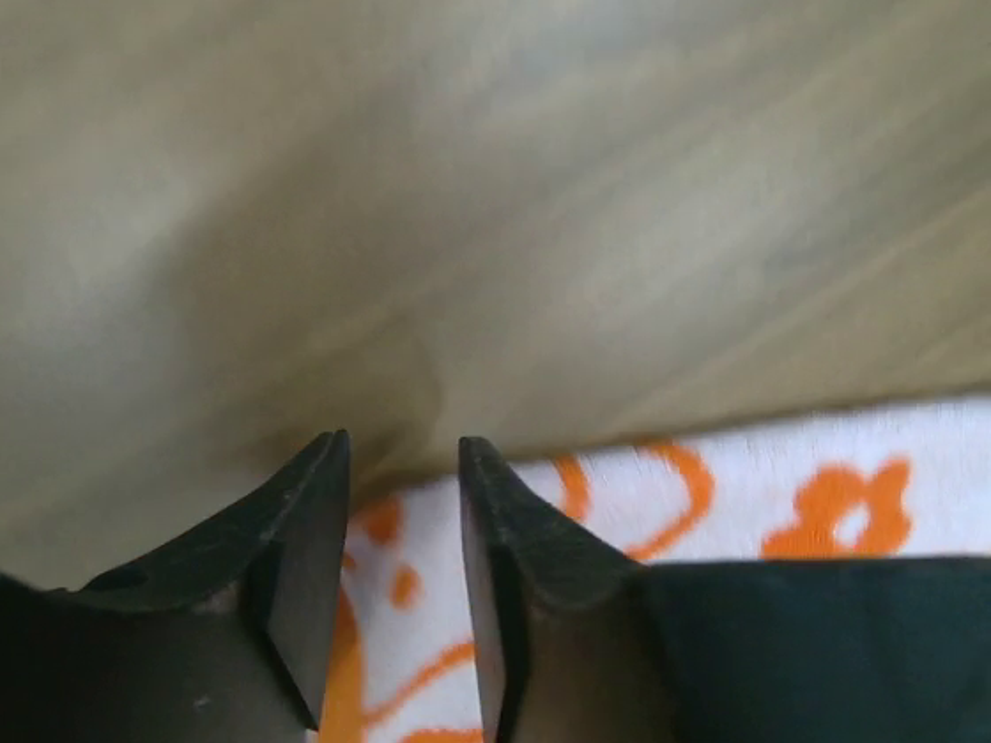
(1) At what distance from the camera does the cloth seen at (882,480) appear in metres? Return JSON.
Solution: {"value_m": 0.199}
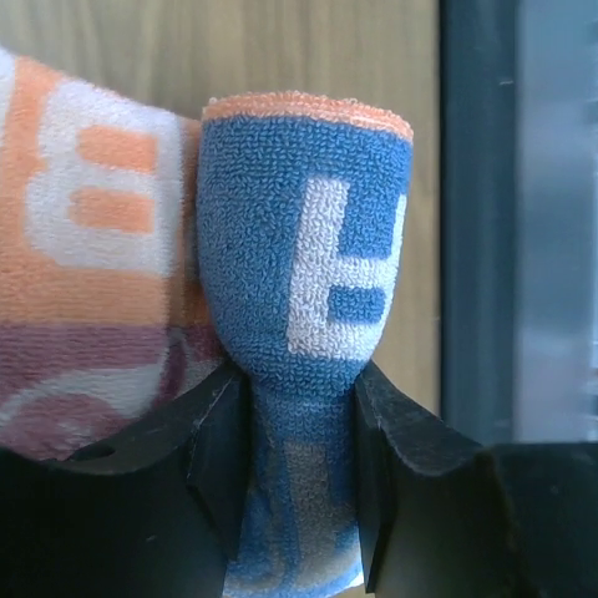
(2) At what distance from the camera does the towel seen at (304,173) appear in metres? Return JSON.
Solution: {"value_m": 0.102}
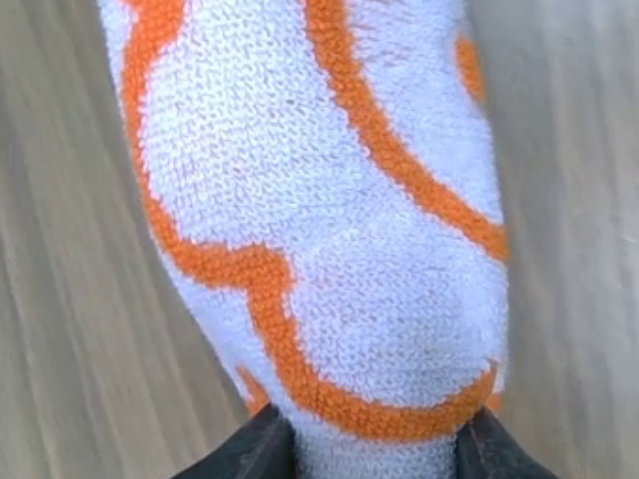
(3) At what distance from the camera does the towel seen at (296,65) appear in metres? Return JSON.
Solution: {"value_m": 0.110}
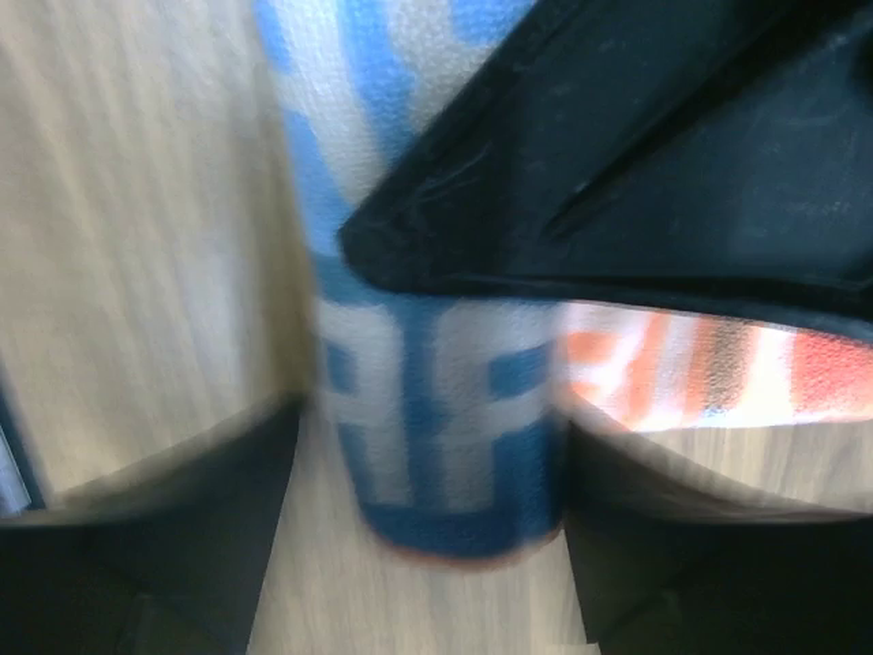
(4) At what distance from the camera does the cloth seen at (438,392) appear in metres? Return JSON.
Solution: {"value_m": 0.103}
